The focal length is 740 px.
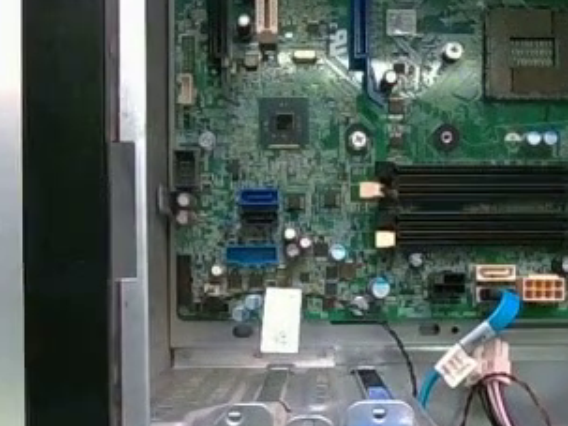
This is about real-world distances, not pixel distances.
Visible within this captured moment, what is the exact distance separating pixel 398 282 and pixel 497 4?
0.427ft

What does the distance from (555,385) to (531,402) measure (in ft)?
0.046

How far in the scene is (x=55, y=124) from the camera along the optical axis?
0.174 meters

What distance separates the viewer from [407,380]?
12.88 inches

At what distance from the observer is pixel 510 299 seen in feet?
0.902

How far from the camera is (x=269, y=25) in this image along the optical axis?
1.066ft

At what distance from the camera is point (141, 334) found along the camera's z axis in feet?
0.578

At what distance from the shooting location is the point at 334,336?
0.328 meters

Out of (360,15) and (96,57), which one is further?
(360,15)

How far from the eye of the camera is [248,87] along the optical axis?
33.1cm

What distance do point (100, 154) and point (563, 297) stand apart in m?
0.215

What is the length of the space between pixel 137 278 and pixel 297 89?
173 mm

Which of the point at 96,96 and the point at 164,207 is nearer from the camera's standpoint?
the point at 96,96

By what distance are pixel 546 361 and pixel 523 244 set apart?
0.056m

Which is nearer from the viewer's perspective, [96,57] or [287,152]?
[96,57]

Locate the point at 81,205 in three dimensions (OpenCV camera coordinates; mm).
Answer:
(-46, -1, 172)

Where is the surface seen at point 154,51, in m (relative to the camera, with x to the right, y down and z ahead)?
(-0.052, -0.066, 0.315)

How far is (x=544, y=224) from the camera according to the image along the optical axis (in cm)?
31.5

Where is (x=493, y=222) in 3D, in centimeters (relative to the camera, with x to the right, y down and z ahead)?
(9.1, 0.4, 31.7)

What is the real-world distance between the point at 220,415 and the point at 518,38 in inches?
8.88

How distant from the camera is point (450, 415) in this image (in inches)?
12.76
